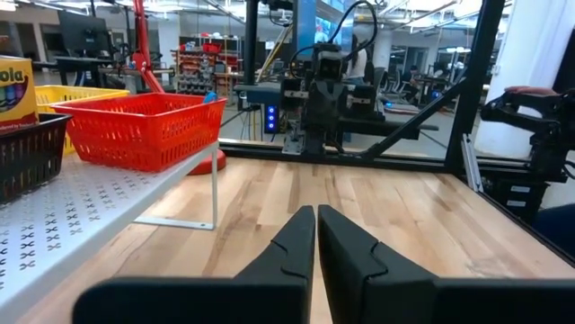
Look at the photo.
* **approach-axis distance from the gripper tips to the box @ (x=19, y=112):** 11 cm
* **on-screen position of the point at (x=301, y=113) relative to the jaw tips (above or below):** Above
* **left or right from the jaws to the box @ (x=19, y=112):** Left
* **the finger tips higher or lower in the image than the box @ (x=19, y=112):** Lower
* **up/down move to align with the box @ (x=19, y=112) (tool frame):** 2 cm up
